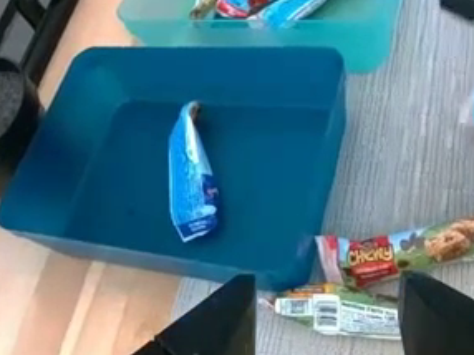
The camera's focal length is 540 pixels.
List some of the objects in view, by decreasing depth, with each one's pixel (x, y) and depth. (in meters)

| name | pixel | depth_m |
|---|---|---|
| blue snack bar | [193, 189] | 0.438 |
| green snack bar | [328, 309] | 0.366 |

